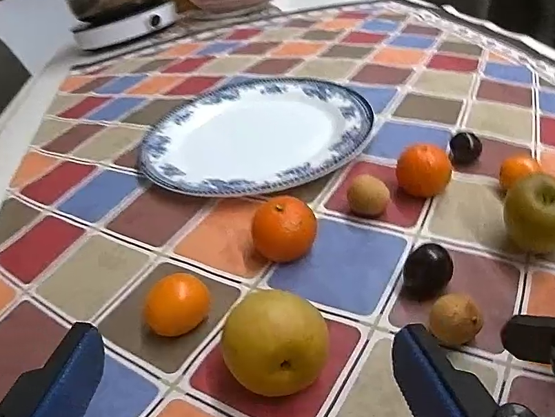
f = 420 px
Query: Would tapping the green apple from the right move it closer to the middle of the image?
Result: yes
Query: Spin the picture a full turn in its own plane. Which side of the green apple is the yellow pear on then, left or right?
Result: left
